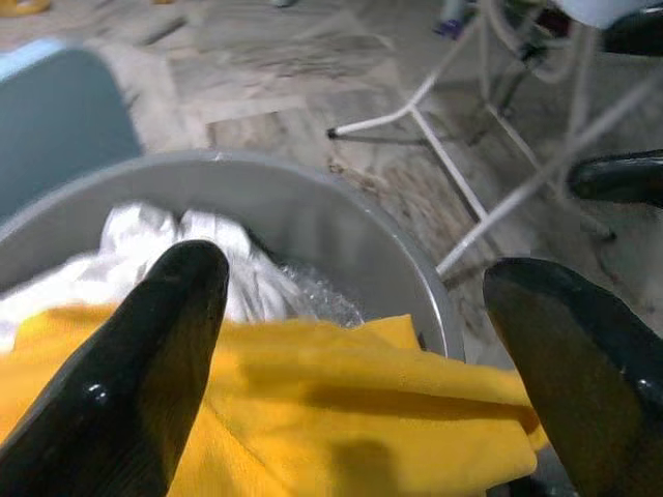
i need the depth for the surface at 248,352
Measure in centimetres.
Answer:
17.3 centimetres.
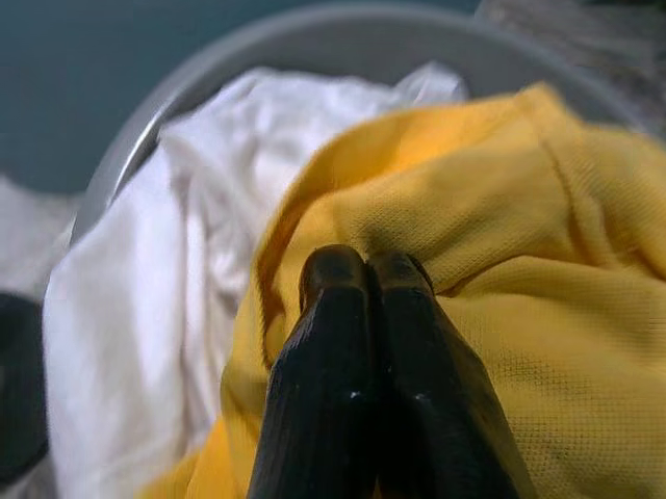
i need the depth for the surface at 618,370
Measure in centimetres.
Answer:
8.5 centimetres.
